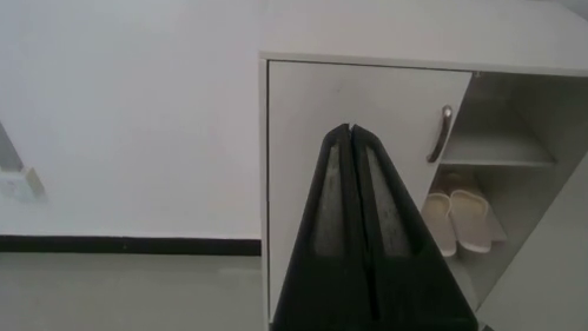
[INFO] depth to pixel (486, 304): 0.550 m
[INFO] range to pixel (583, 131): 0.373 m
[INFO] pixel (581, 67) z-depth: 0.294 m
